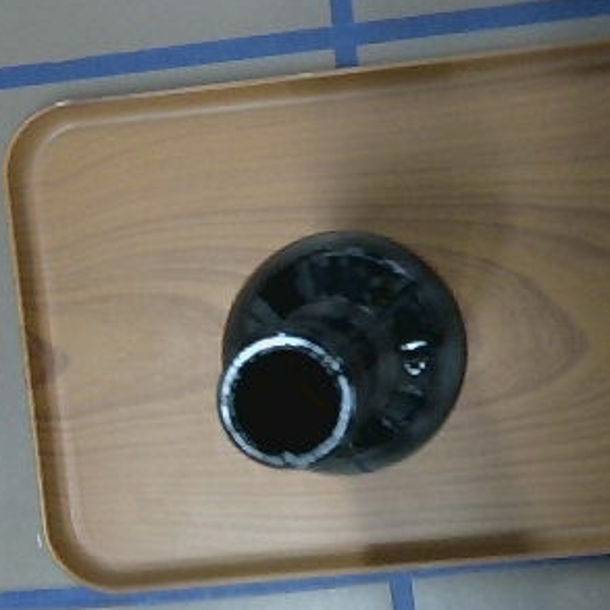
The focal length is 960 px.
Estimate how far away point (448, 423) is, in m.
0.434
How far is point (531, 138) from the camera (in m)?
0.426
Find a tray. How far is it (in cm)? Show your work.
Position in the image: (546, 175)
Endpoints: (348, 71), (397, 564)
Span in pixels = √((397 - 348)² + (564 - 71)²) = 495 px
Physical span ≈ 22.4 cm
Depth = focal length · physical span / span in pixels = 960 · 22.4 / 495 = 43.4 cm
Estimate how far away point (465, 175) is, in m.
0.429
